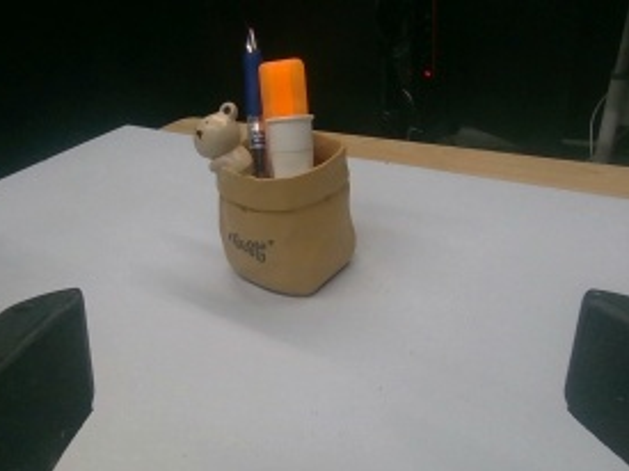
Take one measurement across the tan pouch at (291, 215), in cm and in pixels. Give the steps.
Real span ≈ 7.7 cm
Opposite edges: (219, 222), (349, 210)
Span in pixels = √((349 − 219)² + (222 − 210)²) = 131 px
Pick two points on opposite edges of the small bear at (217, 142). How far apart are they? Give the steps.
Real span ≈ 2.5 cm
Opposite edges: (198, 148), (242, 135)
Span in pixels = √((242 − 198)² + (148 − 135)²) = 46 px
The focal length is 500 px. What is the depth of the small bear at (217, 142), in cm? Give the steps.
Depth = focal length × real span / span in pixels = 500 × 2.5 / 46 = 27.2 cm
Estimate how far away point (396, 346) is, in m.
0.251
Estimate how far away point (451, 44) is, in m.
1.843
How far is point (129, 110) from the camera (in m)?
1.247
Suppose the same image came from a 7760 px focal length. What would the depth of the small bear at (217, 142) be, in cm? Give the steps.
Depth = focal length × real span / span in pixels = 7760 × 2.5 / 46 = 421.7 cm
